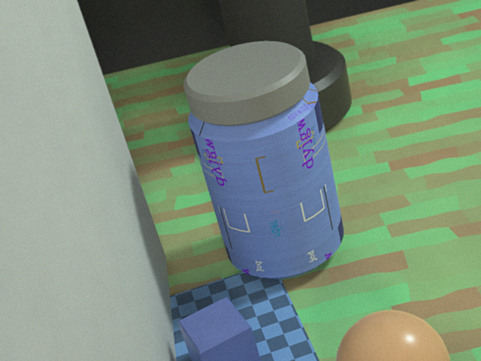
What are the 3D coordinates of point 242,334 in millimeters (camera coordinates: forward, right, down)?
(337, 1, 64)

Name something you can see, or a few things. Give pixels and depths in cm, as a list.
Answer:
- cube (219, 334): 33.7 cm

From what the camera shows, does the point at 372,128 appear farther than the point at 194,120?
Yes

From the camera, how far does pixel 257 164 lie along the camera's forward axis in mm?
353

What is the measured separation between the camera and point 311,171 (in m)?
0.365

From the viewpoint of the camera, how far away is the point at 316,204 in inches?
14.71

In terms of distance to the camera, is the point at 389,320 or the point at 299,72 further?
the point at 299,72

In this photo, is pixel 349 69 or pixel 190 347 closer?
pixel 190 347

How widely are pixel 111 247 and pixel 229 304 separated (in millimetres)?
88

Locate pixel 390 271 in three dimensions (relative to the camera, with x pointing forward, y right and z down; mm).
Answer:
(385, 71, 43)

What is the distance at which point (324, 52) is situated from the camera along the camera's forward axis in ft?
1.709

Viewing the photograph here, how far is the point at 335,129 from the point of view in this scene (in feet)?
1.660

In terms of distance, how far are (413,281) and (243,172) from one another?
0.096 m

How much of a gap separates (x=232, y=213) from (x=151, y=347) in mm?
89

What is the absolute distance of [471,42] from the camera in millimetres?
564

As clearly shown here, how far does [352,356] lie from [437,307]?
0.080 meters

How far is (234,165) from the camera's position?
1.166 feet

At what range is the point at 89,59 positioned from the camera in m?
0.346
